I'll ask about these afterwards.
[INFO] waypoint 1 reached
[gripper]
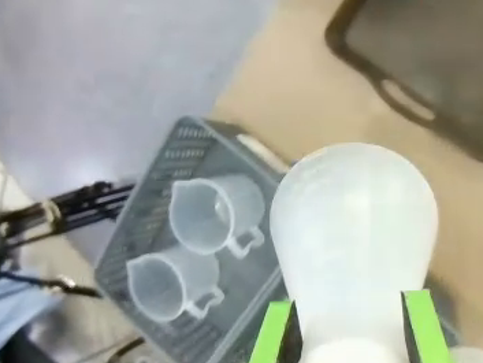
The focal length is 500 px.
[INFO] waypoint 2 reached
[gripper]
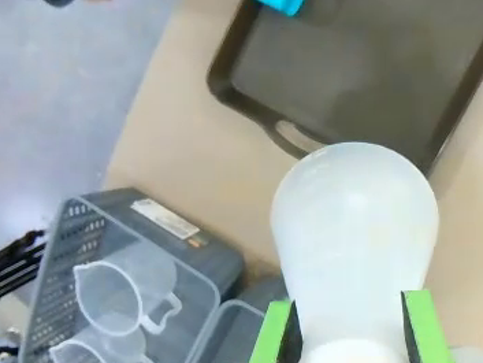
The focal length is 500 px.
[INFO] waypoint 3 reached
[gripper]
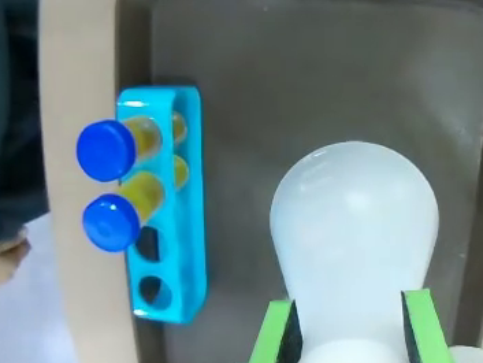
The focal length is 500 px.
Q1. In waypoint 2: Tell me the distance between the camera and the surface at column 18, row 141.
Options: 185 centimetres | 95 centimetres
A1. 185 centimetres

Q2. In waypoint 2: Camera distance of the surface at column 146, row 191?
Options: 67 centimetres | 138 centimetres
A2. 67 centimetres

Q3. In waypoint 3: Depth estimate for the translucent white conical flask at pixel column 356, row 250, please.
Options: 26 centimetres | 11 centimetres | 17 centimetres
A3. 17 centimetres

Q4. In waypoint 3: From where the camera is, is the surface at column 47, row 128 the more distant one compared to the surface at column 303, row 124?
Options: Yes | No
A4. Yes

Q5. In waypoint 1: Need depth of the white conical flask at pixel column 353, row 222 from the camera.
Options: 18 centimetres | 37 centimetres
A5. 18 centimetres

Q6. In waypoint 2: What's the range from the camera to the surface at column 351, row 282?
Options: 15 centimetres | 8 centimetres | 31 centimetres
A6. 15 centimetres

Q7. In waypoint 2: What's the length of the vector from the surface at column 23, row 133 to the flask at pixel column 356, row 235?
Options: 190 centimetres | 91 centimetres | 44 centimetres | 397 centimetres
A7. 190 centimetres

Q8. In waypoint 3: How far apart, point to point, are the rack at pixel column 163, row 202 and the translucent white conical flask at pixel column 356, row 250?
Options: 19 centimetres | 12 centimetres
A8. 19 centimetres

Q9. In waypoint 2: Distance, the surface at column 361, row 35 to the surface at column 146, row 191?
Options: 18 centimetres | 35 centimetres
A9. 35 centimetres

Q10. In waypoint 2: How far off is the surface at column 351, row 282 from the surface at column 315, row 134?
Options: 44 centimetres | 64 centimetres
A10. 44 centimetres

